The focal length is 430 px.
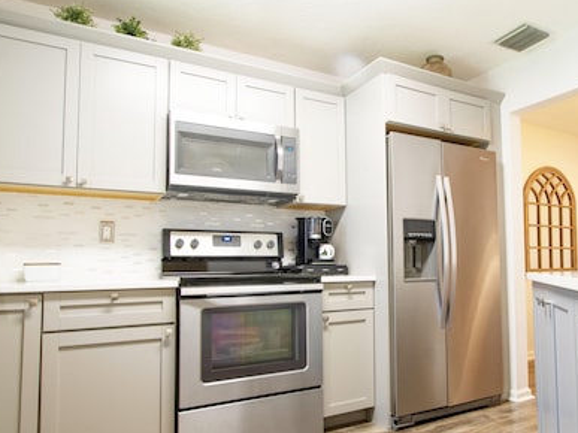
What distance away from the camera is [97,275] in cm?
265

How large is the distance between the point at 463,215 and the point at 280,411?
1.71m

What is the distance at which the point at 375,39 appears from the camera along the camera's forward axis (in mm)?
2990

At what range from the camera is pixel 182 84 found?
2.70 meters

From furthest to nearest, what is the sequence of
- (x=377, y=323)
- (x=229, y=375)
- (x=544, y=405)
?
(x=377, y=323)
(x=229, y=375)
(x=544, y=405)

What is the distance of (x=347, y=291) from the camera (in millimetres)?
2633

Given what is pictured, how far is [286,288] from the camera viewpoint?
241 cm

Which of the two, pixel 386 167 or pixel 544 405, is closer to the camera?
pixel 544 405

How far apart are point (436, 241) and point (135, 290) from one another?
5.79 feet

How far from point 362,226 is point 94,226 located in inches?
62.7

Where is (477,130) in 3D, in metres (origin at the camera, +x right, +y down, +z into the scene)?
(1.39, -0.63, 3.06)

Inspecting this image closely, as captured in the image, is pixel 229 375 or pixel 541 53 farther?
pixel 541 53

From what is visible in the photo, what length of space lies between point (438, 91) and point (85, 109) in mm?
2140

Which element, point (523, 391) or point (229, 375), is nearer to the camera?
point (229, 375)

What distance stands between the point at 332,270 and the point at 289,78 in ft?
4.22

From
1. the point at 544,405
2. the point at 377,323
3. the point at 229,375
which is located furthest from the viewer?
the point at 377,323

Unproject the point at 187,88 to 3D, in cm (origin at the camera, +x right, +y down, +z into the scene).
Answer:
(-56, -73, 271)

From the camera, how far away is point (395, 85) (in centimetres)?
280

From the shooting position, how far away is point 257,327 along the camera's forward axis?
2.36 meters

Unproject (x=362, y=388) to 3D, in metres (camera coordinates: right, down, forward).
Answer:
(0.46, 1.08, 2.59)

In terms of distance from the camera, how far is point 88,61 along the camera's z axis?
8.26 feet

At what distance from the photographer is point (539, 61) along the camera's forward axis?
2957mm

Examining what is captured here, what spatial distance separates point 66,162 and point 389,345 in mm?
2020
